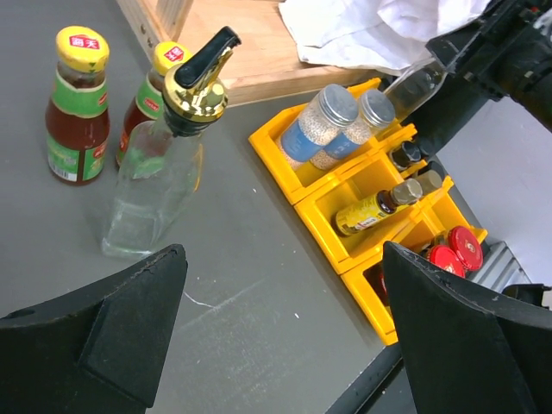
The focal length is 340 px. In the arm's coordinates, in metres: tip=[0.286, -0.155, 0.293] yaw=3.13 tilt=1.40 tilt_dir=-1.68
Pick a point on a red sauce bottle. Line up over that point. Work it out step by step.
Red sauce bottle: pixel (78, 116)
Going straight down, the gripper lands at: (162, 333)
Error right in the image ≈ -0.120 m
Error up in the image ≈ 0.146 m
Image right, in the arm's axes = (cos(yaw), sin(yaw)) = (cos(3.13), sin(3.13)) = (-1.000, 0.012)
Image up, in the arm's axes = (-sin(yaw), cos(yaw)) = (-0.012, -1.000)
Move = error right × image right + error up × image up = -0.120 × (-1.000, 0.012) + 0.146 × (-0.012, -1.000) = (0.118, -0.147) m
New position = tip + move = (0.286, -0.155) + (0.118, -0.147) = (0.404, -0.302) m
Length of the move = √(0.118² + (-0.147)²) = 0.189 m
Lined up already (within 0.02 m)? 0.189 ≥ 0.02, so no
